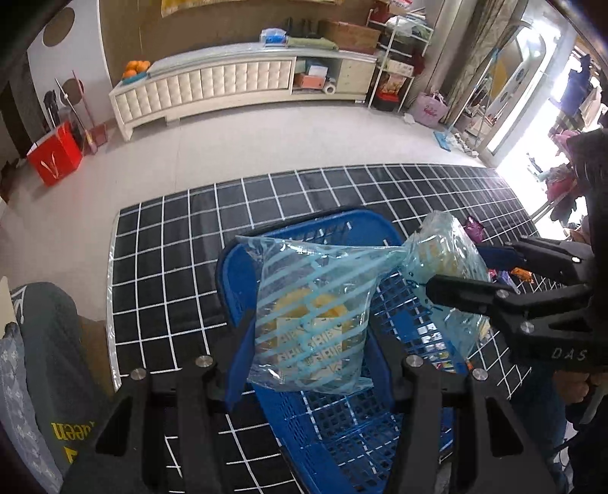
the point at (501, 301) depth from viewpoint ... 8 centimetres.
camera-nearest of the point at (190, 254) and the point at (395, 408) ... The point at (395, 408).
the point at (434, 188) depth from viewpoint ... 47 centimetres.
